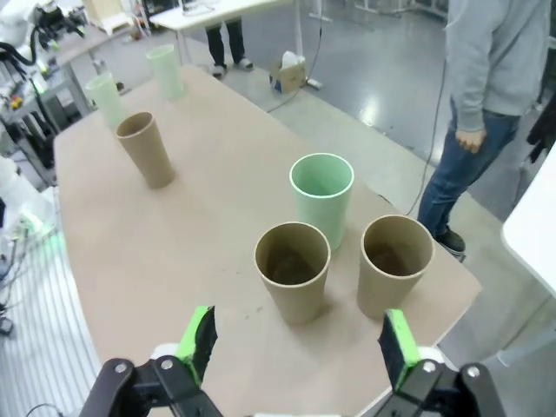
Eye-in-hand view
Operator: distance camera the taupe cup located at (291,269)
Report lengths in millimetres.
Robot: around 430 mm
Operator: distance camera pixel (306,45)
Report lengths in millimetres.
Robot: around 3229 mm
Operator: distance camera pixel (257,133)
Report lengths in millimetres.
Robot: around 758 mm
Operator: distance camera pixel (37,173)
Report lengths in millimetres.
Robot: around 2045 mm
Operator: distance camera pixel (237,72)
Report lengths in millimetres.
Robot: around 2937 mm
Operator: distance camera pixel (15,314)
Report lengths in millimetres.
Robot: around 655 mm
